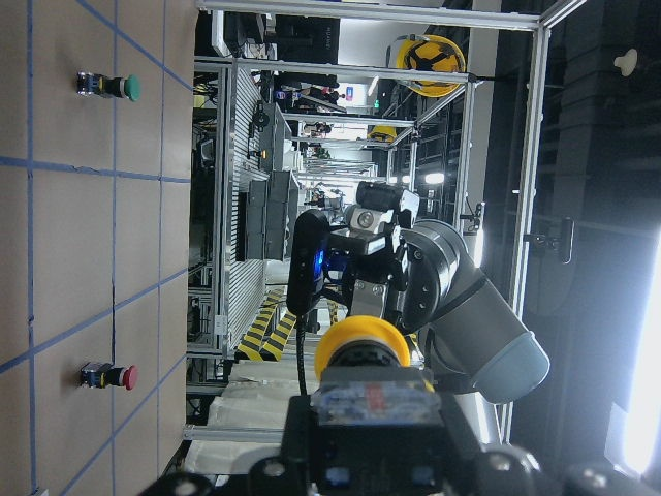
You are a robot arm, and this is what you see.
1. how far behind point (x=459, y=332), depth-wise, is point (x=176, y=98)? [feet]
2 ft
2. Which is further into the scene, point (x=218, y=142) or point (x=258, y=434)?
Point (x=218, y=142)
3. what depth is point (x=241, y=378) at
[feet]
7 ft
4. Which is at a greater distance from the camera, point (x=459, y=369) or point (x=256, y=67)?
Point (x=256, y=67)
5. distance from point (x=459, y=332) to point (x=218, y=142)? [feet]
5 ft
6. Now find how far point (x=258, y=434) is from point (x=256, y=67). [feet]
4 ft
